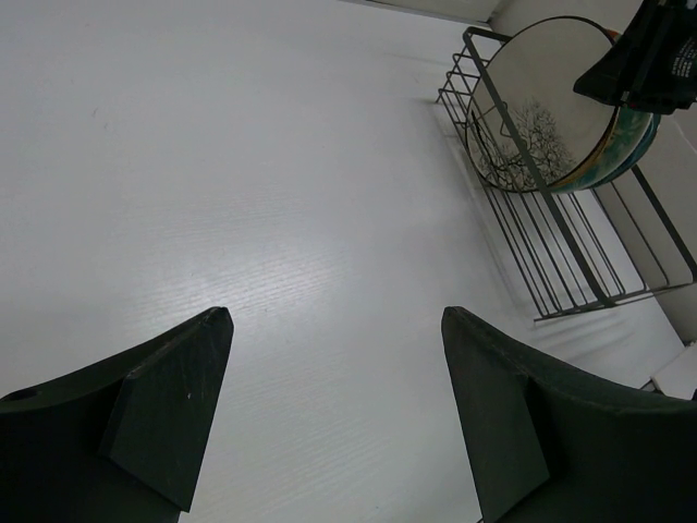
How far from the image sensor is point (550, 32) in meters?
0.53

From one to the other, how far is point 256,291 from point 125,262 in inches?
4.33

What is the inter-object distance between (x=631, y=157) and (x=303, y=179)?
0.40 m

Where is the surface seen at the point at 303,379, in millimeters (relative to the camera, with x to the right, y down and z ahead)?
(-42, 98, 374)

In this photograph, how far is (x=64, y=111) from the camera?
1.231 feet

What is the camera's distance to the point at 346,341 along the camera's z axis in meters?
0.41

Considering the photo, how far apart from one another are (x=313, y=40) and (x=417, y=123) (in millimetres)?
182

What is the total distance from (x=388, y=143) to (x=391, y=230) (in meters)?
0.14

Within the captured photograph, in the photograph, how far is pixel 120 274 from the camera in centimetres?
34.1

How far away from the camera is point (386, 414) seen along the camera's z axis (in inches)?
15.65

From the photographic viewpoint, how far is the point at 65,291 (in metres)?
0.32

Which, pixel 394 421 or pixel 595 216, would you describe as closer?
pixel 394 421

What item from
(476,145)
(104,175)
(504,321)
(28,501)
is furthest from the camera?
(476,145)

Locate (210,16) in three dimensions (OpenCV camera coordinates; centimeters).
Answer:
(-16.9, -30.1, 50.6)

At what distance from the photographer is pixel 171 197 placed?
1.273 feet

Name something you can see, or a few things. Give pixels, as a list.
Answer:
- rack (566, 251)

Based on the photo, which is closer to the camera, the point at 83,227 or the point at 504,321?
the point at 83,227

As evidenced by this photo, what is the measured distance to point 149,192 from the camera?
1.247 feet
